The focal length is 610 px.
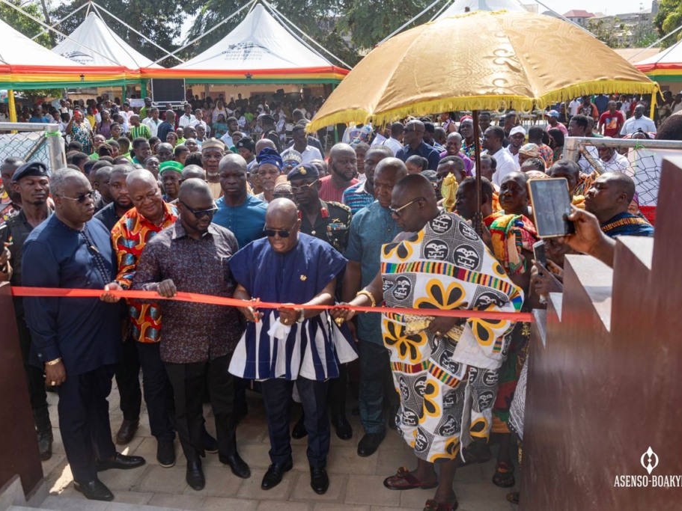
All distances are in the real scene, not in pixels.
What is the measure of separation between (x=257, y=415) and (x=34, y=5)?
123 feet

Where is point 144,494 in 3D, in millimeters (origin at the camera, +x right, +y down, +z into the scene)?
(-1314, 1594, 4043)

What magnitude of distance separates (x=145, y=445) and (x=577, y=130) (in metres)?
7.78

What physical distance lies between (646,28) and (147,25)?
62609 mm

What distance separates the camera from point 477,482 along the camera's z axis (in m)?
4.05

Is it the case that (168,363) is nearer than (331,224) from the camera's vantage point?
Yes

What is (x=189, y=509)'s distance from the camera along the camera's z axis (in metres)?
3.88

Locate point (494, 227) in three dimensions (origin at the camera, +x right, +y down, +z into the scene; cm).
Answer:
(98, -18, 390)

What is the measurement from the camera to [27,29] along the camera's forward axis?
101ft

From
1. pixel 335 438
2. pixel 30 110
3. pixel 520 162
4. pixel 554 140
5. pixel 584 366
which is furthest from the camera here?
pixel 30 110

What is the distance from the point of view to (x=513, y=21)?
10.5 feet

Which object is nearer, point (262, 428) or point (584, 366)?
point (584, 366)

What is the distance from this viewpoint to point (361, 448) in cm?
441

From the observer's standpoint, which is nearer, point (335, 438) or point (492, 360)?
point (492, 360)

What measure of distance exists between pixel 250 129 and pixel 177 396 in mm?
17876

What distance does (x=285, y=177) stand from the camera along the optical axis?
17.9ft

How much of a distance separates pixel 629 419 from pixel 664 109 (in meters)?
22.3

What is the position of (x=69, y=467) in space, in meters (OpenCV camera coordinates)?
(-1.96, 1.53, 4.36)

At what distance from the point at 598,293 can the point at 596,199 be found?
4.80ft

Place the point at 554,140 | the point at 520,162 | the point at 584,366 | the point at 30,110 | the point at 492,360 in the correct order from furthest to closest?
the point at 30,110 → the point at 554,140 → the point at 520,162 → the point at 492,360 → the point at 584,366

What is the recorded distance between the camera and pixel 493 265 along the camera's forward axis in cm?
345

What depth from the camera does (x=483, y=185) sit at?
4.21 m

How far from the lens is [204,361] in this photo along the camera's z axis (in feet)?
13.1
